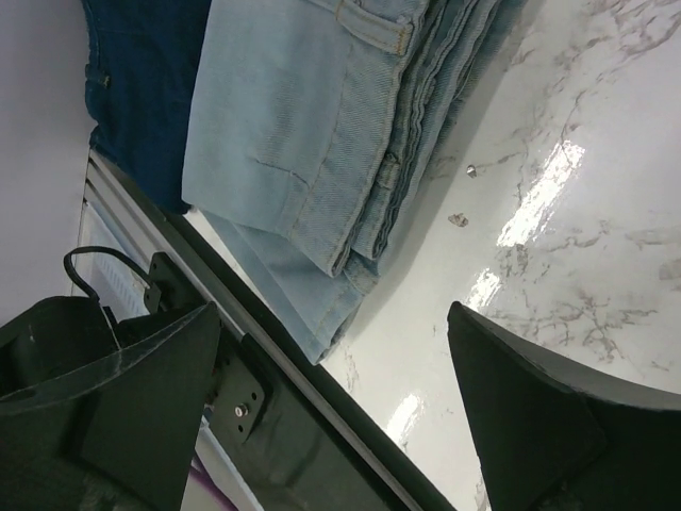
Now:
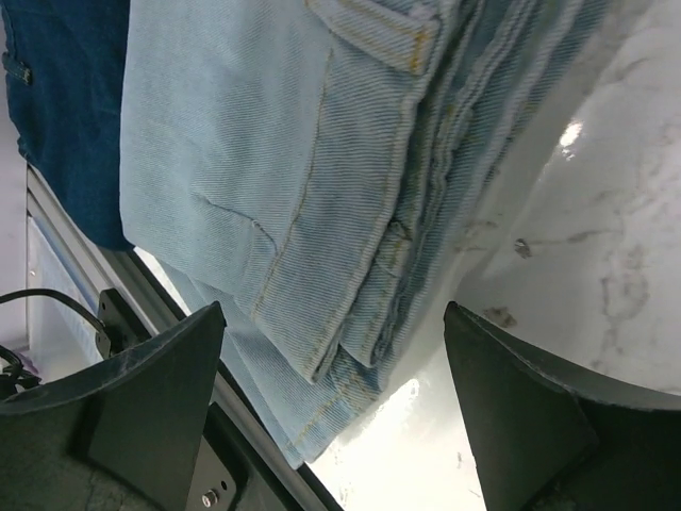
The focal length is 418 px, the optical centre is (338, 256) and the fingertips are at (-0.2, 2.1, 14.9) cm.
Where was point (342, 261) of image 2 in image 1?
[355, 182]
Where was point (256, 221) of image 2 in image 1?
[293, 172]
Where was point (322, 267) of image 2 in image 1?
[342, 188]
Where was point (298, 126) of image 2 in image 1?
[327, 100]
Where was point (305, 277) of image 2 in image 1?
[330, 198]
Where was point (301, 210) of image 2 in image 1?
[328, 154]
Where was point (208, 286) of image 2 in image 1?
[251, 229]
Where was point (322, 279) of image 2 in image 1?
[342, 196]
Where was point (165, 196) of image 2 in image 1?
[221, 162]
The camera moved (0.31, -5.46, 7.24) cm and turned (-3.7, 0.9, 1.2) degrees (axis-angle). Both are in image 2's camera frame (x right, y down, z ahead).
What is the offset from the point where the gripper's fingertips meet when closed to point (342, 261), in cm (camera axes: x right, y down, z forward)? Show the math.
Match in image 1: (355, 182)
Lens distortion: small
With the camera's turn undone = (355, 182) rotated by (3.7, -0.9, -1.2) degrees = (347, 154)
Shift in y = 154 − 261 = -107 px
Pixels from centre = 154 − 256 = -102 px
Depth = (focal length × move down − pixels from centre × move ahead) ÷ shift = (418 × (-5.46) − (-102) × 7.24) ÷ (-107) = (-2282.28 − (-738.48)) ÷ (-107) = -1543.8 ÷ (-107) = 14.4 cm
Right of the camera = (x − centre x) × depth ÷ focal length = (342 − 338) × 14.4 ÷ 418 = 0.1 cm
Down from the camera = (y − centre y) × depth ÷ focal length = (261 − 256) × 14.4 ÷ 418 = 0.2 cm
Offset = (right, down, depth) − fingertips = (0.1, 0.2, 14.4) − (-0.2, 2.1, 14.9) = (0.3, -1.9, -0.5) cm
Between the fingers? maybe
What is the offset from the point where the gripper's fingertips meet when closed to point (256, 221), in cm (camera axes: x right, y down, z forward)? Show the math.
Match in image 1: (293, 172)
Lens distortion: small
With the camera's turn undone = (293, 172) rotated by (3.7, -0.9, -1.2) degrees = (284, 144)
Shift in y = 144 − 221 = -77 px
Pixels from centre = 144 − 256 = -112 px
Depth = (focal length × move down − pixels from centre × move ahead) ÷ shift = (418 × (-5.46) − (-112) × 7.24) ÷ (-77) = (-2282.28 − (-810.88)) ÷ (-77) = -1471.4 ÷ (-77) = 19.1 cm
Right of the camera = (x − centre x) × depth ÷ focal length = (256 − 338) × 19.1 ÷ 418 = -3.7 cm
Down from the camera = (y − centre y) × depth ÷ focal length = (221 − 256) × 19.1 ÷ 418 = -1.6 cm
Offset = (right, down, depth) − fingertips = (-3.7, -1.6, 19.1) − (-0.2, 2.1, 14.9) = (-3.5, -3.7, 4.2) cm
Between the fingers? no
